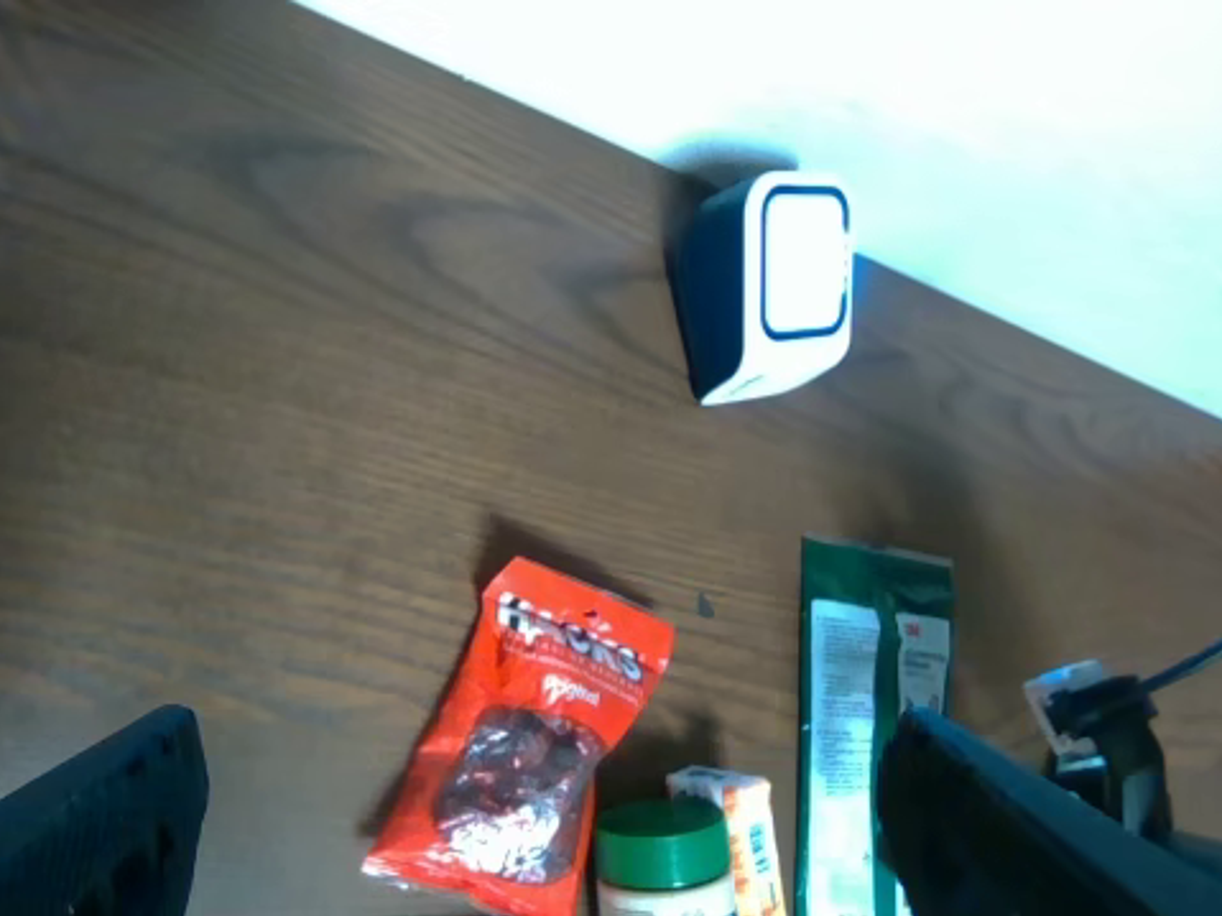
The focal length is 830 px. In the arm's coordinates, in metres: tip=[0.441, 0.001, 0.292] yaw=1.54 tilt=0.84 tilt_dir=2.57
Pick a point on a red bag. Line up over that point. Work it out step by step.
Red bag: at (483, 840)
Spot straight below the gripper: (177, 678)
Gap right in the image: about 0.131 m
Gap up in the image: about -0.070 m
Image right, in the arm's axes = (cos(yaw), sin(yaw)) = (cos(1.54), sin(1.54)) = (0.031, 1.000)
Image up, in the arm's axes = (-sin(yaw), cos(yaw)) = (-1.000, 0.031)
Move = gap right * image right + gap up * image up = 0.131 * (0.031, 1.000) + (-0.070) * (-1.000, 0.031) = (0.074, 0.129) m
Goal = tip + move = (0.441, 0.001) + (0.074, 0.129) = (0.515, 0.130) m
Distance to move = sqrt(0.074^2 + 0.129^2) = 0.149 m
Lined up before moving (within 0.02 m)? 0.149 >= 0.02, so no
